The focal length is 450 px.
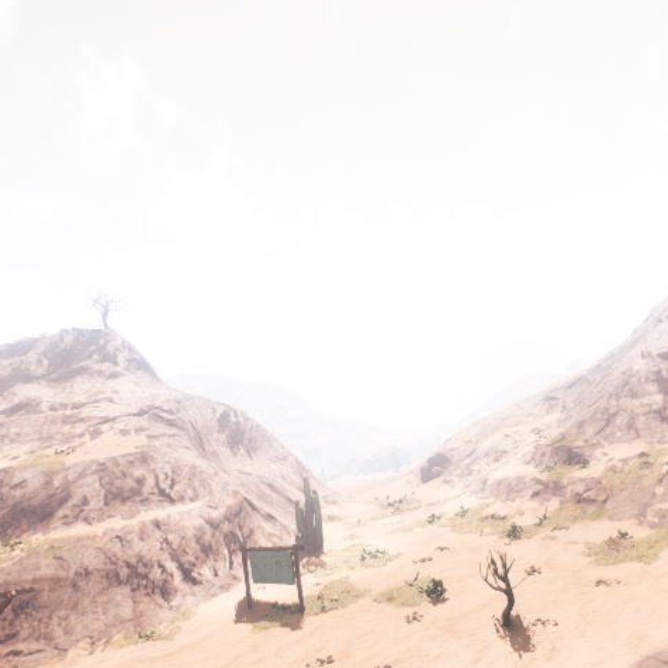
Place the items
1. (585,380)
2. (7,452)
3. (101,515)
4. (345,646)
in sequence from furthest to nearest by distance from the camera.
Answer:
(585,380)
(7,452)
(101,515)
(345,646)

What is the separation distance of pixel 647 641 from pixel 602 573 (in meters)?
4.93

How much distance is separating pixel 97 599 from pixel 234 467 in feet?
74.1

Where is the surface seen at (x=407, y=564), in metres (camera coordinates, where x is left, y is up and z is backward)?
(-3.20, -9.92, -18.78)

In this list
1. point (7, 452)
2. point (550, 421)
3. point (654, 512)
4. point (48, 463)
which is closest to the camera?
point (654, 512)

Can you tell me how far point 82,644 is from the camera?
15.5m

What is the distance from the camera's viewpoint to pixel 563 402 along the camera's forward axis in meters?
44.1

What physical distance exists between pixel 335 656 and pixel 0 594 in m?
9.77

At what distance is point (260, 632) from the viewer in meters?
14.6

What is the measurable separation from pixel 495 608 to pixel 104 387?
36.5 metres

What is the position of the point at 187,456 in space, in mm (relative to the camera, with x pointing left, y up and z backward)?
(8499, -7363, -27579)

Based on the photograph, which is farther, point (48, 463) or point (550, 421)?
point (550, 421)

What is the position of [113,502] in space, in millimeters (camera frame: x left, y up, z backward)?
(10225, -8022, -22165)

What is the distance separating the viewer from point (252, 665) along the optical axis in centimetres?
1215

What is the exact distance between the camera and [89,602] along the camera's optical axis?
16.8 metres

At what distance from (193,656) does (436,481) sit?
33017 mm

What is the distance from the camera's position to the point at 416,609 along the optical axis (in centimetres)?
1356

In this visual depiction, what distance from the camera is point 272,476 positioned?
40.0 metres

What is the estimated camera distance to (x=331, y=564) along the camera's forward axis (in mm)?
20912

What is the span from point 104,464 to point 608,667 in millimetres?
22855

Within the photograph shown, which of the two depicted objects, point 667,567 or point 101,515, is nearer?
point 667,567

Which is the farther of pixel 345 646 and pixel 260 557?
pixel 260 557

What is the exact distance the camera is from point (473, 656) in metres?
9.99
